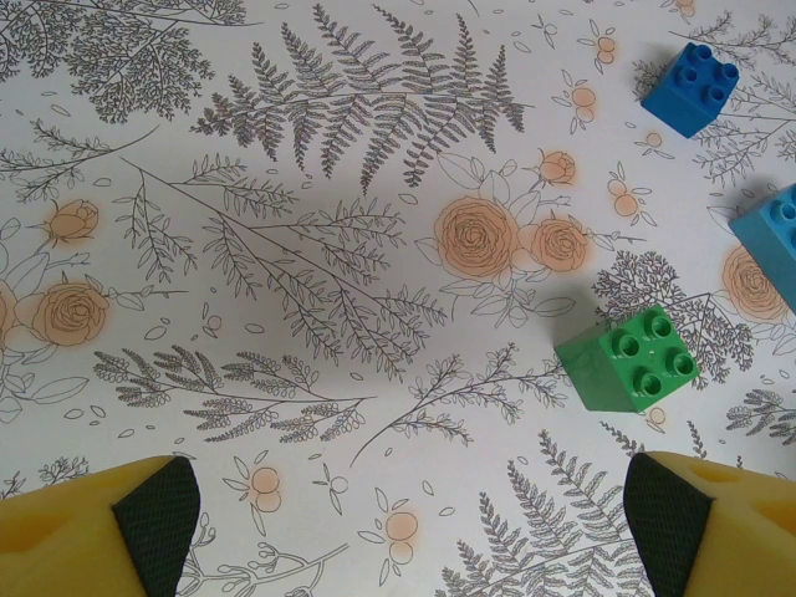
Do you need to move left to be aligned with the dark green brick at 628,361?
No
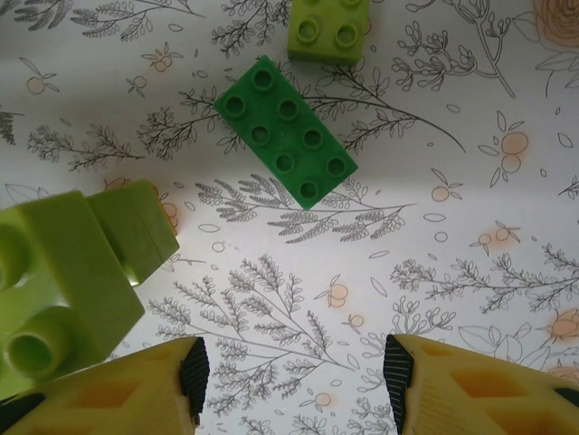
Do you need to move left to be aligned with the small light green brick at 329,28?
No
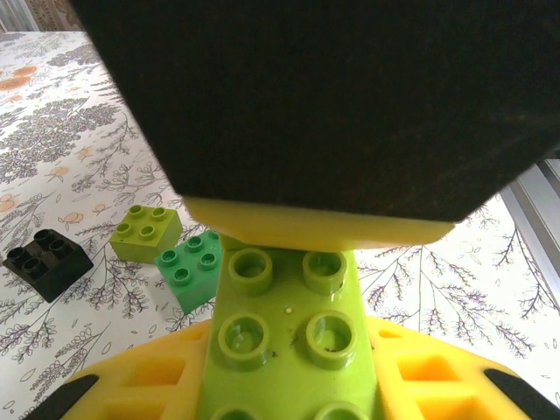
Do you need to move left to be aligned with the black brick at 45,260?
Yes
